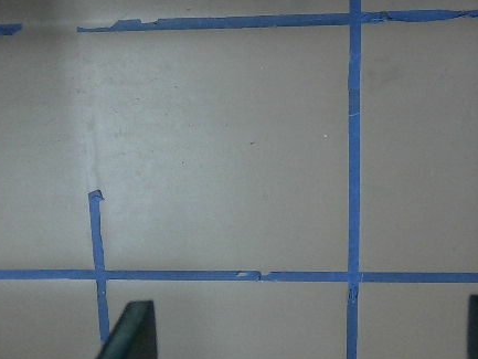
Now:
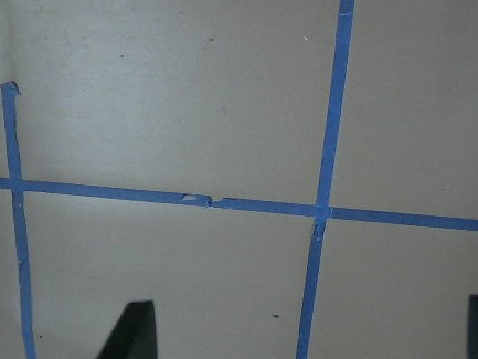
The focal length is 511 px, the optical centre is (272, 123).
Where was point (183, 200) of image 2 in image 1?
[237, 276]
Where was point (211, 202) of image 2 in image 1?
[260, 276]
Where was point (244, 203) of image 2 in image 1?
[288, 275]
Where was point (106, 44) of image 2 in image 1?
[170, 155]
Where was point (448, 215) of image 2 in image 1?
[461, 271]
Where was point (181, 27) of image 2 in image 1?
[227, 136]
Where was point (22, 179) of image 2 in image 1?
[105, 270]
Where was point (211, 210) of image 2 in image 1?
[261, 283]
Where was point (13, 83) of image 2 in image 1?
[98, 191]
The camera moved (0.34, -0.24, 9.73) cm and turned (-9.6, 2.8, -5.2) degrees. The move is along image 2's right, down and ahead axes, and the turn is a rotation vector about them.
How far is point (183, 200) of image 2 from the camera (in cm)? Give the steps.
Match in image 1: (237, 276)
Lens distortion: small
With the camera's turn undone = (237, 276) rotated by (9.6, -2.8, 5.2) degrees = (204, 182)
Shift in x = 204 - 183 = 21 px
Pixels from centre = 204 - 272 = -68 px
Depth = (focal length * move right - pixels from centre * move ahead) / shift = (511 * 0.34 - (-68) * 9.73) / 21 = (173.74 - (-661.64)) / 21 = 835.38 / 21 = 39.8 cm
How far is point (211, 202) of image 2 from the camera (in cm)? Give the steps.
Match in image 1: (260, 276)
Lens distortion: small
With the camera's turn undone = (260, 276) rotated by (9.6, -2.8, 5.2) degrees = (226, 184)
Shift in y = 184 - 202 = -18 px
Pixels from centre = 184 - 123 = 61 px
Depth = (focal length * move down - pixels from centre * move ahead) / shift = (511 * (-0.24) - 61 * 9.73) / (-18) = (-122.64 - 593.53) / (-18) = -716.17 / (-18) = 39.8 cm
